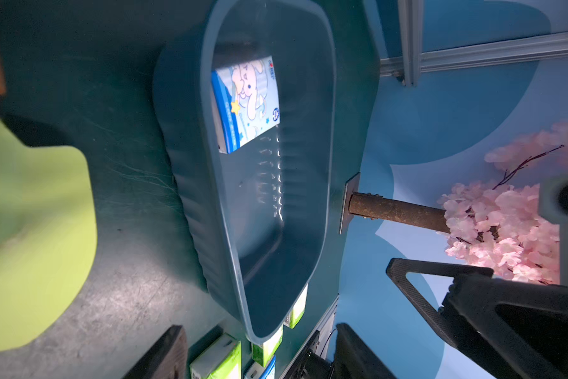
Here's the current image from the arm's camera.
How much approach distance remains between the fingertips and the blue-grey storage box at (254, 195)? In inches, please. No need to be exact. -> 6 inches
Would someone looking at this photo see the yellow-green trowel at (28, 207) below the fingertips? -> No
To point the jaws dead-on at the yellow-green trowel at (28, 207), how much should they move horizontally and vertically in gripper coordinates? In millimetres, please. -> Left by 105 millimetres; up by 44 millimetres
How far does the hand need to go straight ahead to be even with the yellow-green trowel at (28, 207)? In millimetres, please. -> 22 millimetres
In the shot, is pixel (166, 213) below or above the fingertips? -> Above
